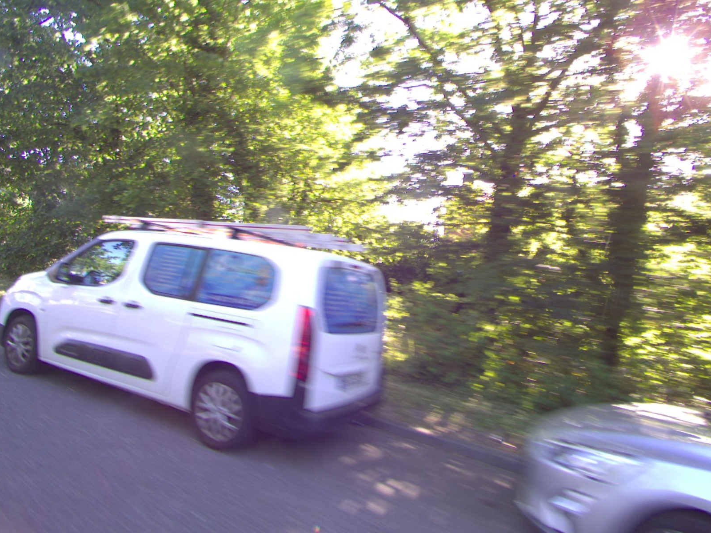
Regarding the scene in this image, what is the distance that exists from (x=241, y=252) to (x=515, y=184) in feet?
12.6

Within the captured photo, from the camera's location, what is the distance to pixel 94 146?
12.8 m

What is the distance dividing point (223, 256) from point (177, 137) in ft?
17.9

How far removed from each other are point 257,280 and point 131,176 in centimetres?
751

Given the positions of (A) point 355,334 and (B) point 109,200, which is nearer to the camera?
(A) point 355,334

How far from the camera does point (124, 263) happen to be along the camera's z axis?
4.56 m

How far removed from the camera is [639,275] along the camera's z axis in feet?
15.4

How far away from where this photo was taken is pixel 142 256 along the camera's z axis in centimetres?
453

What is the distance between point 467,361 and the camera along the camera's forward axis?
6.41m

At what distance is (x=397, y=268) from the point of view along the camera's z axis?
695 inches

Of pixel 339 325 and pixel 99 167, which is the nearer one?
pixel 339 325

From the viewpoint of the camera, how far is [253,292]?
3802mm

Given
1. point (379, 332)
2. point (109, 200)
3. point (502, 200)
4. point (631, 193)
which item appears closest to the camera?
point (379, 332)

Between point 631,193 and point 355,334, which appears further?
point 631,193

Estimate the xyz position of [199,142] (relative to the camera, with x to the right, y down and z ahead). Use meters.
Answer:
(-2.90, -2.23, 8.46)

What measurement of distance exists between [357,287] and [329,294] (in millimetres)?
471

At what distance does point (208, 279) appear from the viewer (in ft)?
13.3

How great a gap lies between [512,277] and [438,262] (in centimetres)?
136

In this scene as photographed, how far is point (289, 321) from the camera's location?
359 cm

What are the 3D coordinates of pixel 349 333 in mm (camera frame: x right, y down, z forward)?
(-45, 589, 3994)

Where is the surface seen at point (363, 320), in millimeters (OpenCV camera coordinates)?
(82, 503, 4270)

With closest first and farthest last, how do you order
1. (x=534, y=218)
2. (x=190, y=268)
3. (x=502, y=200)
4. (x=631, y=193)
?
(x=190, y=268) → (x=631, y=193) → (x=534, y=218) → (x=502, y=200)

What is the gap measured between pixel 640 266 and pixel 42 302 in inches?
266
